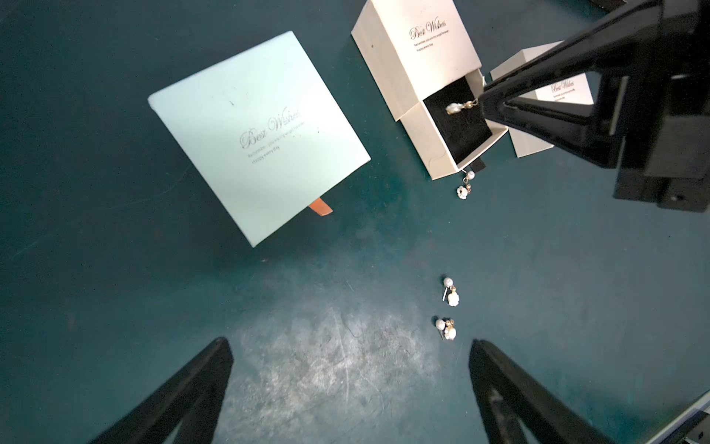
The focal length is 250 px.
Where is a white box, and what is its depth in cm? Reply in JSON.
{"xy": [410, 36], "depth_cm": 18.6}
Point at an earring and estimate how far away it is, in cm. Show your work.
Position in the image: (464, 190)
Edges: (459, 198), (474, 172)
Apparent size = √((474 − 459)² + (198 − 172)²) = 30 px
Actual size ≈ 2.9 cm
Depth = focal length × actual size ÷ apparent size = 250 × 2.9 ÷ 30 = 24.2 cm
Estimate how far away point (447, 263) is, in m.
0.224
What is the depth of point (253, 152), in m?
0.137
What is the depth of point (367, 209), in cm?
20.0
